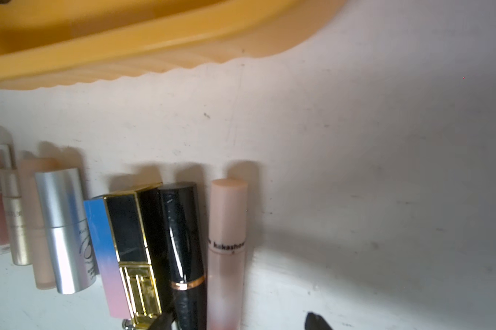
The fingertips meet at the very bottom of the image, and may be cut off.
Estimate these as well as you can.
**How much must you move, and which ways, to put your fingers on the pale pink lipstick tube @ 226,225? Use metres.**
left by 0.005m, up by 0.022m and forward by 0.033m

